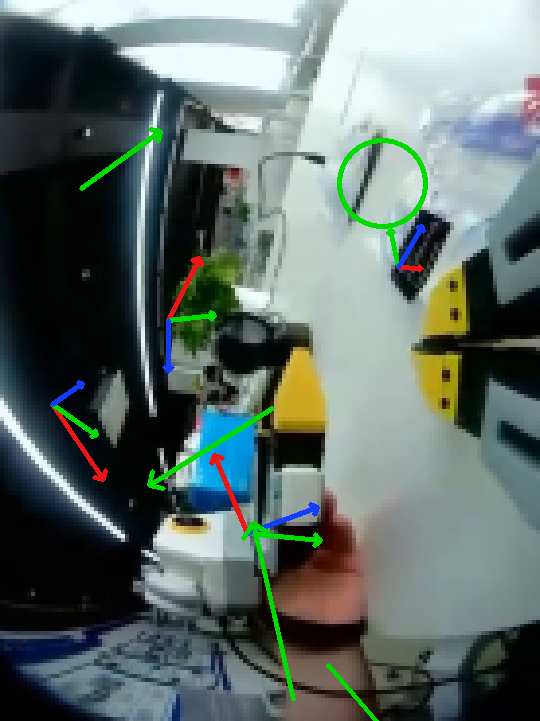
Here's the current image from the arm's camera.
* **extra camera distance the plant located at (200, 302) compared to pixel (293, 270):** 10.3 in.
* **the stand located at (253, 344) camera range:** 14.5 in.
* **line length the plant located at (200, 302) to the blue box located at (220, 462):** 18.7 in.
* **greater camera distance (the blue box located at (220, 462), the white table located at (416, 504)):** The blue box.
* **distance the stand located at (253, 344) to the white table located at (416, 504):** 11.1 in.
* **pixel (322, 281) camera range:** 14.3 in.
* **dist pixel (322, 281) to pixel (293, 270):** 8.4 in.
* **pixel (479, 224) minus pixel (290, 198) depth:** -24.0 in.
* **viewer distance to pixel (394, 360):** 7.2 in.
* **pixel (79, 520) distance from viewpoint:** 108.9 in.
